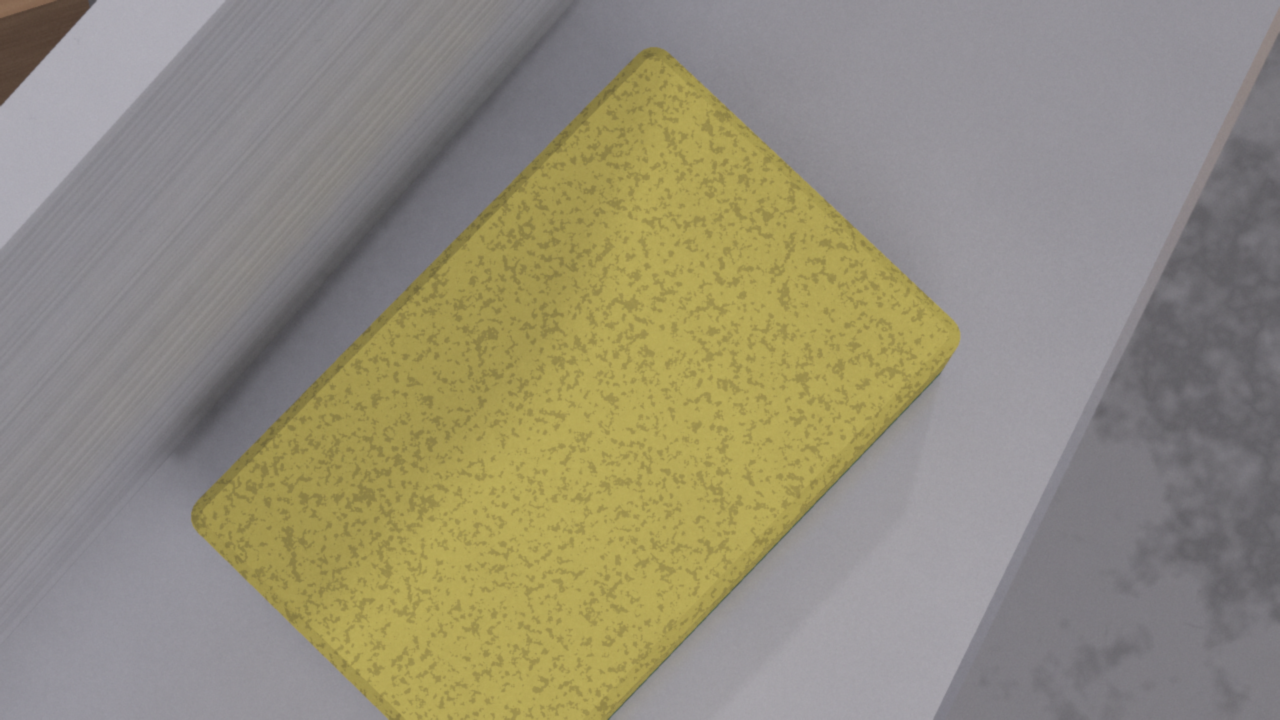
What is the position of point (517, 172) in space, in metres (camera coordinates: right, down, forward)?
(-0.021, -0.032, 0.561)

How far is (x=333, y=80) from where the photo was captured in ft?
1.518

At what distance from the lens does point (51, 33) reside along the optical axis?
1.520 feet

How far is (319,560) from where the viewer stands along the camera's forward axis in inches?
20.44

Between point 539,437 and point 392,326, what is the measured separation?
0.030m

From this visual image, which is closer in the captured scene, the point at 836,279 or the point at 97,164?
the point at 97,164

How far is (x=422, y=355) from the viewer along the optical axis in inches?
20.62

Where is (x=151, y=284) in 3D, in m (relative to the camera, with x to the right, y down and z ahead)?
(-0.069, -0.011, 0.459)

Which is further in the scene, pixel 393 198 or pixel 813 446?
pixel 393 198

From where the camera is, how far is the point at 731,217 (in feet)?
1.728

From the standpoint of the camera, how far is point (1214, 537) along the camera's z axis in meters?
1.205

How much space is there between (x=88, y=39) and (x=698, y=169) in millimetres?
157

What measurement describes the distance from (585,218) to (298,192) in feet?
0.178

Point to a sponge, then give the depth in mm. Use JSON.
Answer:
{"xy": [580, 418], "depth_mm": 522}

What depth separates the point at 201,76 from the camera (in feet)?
1.330

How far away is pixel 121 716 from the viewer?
54.8 centimetres

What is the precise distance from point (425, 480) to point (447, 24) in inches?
2.94

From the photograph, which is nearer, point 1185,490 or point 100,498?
point 100,498
